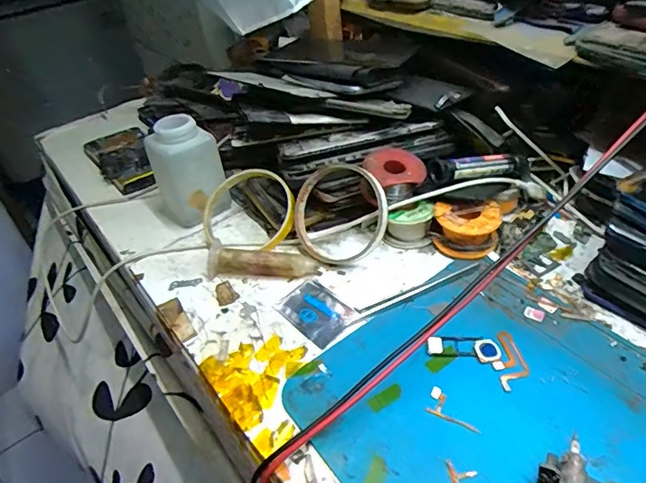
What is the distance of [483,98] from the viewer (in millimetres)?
433

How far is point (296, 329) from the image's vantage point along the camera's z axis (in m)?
0.351

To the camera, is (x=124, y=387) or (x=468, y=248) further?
(x=124, y=387)

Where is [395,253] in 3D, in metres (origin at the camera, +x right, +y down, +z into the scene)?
(0.062, 0.009, 0.402)

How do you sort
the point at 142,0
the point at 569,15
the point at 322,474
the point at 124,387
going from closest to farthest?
1. the point at 322,474
2. the point at 569,15
3. the point at 124,387
4. the point at 142,0

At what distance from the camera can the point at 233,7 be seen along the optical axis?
1.431 feet

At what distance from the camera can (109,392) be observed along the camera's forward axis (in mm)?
522

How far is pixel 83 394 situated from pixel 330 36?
0.482 m

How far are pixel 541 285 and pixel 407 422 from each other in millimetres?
155

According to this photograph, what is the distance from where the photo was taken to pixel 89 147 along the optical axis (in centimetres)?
63.2

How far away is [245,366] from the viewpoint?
33.2cm

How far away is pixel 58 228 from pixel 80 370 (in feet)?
0.650

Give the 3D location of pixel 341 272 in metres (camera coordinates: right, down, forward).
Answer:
(0.016, 0.025, 0.393)

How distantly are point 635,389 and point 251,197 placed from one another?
0.335 meters

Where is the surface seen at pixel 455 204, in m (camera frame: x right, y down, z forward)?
(0.110, -0.031, 0.387)

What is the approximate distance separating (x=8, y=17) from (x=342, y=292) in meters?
2.306

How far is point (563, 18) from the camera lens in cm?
35.7

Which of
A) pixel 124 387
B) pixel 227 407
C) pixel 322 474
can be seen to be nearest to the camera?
pixel 322 474

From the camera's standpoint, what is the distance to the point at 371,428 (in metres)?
0.284

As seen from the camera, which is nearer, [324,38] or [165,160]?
[165,160]

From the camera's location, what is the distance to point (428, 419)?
0.286m

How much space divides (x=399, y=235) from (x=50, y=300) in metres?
0.460

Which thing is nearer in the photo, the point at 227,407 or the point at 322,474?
the point at 322,474
